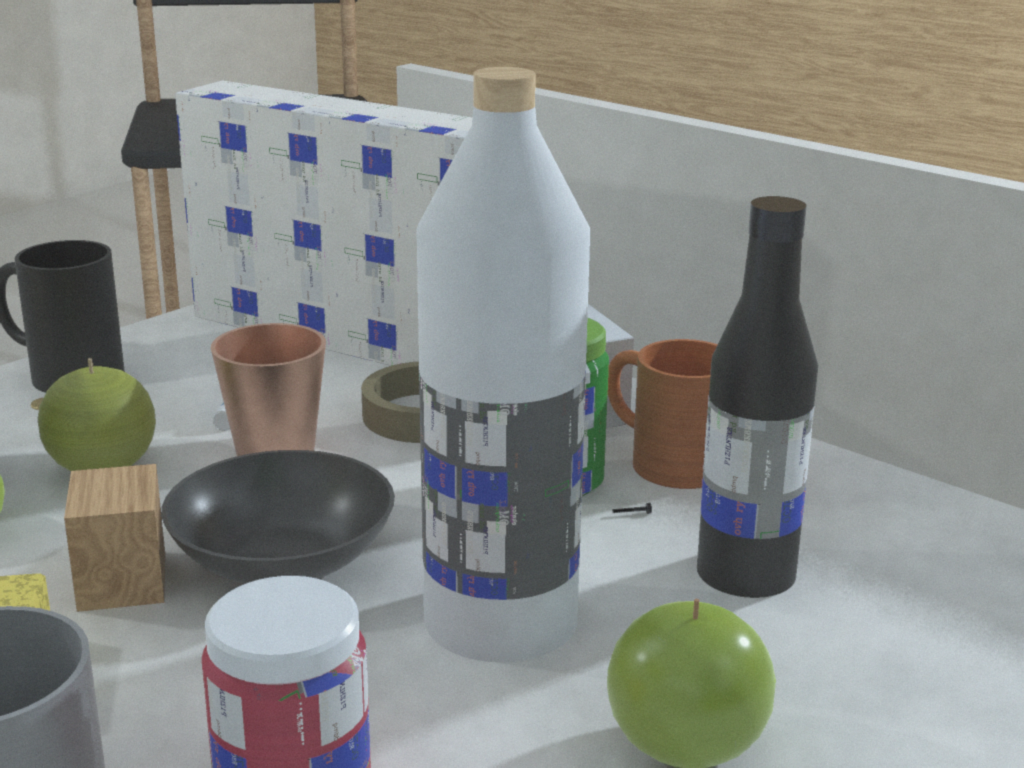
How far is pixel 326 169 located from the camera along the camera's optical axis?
1109 mm

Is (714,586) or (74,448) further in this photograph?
(74,448)

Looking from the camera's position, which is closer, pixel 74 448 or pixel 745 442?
pixel 745 442

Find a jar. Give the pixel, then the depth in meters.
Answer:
[286,677], 0.597 meters

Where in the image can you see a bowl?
(278, 513)

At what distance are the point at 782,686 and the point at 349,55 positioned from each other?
2.198 metres

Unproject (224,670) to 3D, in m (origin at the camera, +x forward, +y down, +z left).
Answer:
(0.604, 0.122, 0.122)

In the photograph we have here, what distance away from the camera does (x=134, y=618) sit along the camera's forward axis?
809 millimetres

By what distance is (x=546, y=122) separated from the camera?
4.226ft

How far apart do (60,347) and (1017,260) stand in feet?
2.337

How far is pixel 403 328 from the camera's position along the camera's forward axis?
1125mm

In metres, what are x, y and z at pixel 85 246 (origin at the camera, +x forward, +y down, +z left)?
(1.110, -0.108, 0.334)

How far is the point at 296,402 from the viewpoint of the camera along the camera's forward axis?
3.150 ft

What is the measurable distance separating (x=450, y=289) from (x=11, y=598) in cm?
29.0

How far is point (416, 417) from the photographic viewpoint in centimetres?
101.0

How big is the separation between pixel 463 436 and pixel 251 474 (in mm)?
238

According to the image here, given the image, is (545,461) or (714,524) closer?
(545,461)

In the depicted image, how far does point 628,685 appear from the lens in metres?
0.669

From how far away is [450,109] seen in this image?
53.69 inches
